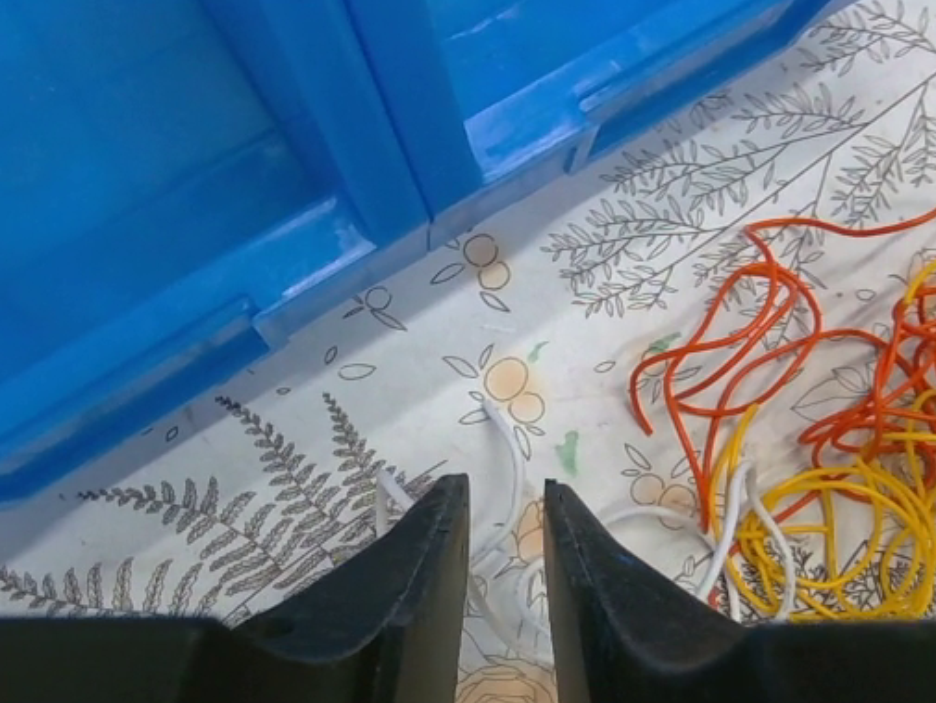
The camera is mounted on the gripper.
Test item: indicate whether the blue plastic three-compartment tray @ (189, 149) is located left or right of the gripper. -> Left.
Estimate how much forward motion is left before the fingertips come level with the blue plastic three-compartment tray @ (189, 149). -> 9.5 centimeters.
